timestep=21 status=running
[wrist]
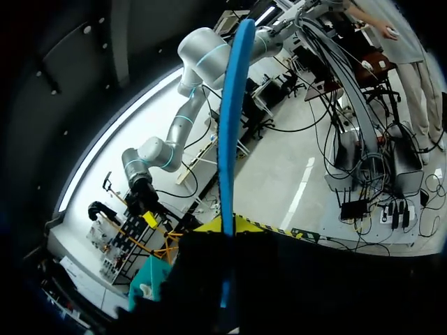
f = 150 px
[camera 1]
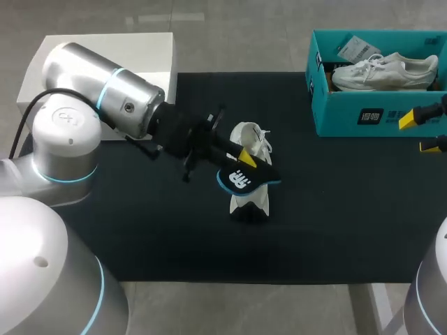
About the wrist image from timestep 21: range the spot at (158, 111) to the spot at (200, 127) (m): 1.1
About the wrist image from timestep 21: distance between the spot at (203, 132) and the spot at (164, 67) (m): 1.9
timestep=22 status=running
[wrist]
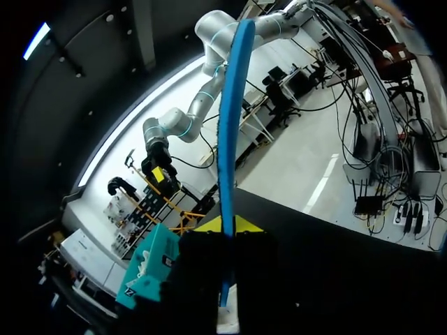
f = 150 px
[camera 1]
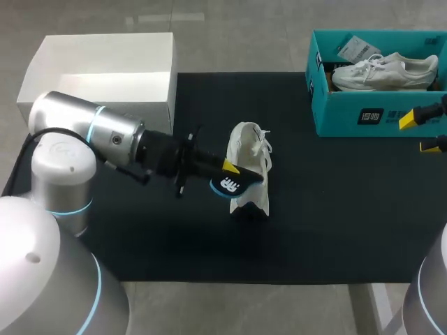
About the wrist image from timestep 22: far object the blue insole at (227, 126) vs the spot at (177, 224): spot at (177, 224)
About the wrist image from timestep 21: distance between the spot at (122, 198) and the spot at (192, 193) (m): 1.5
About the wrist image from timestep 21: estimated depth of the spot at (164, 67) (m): 2.7
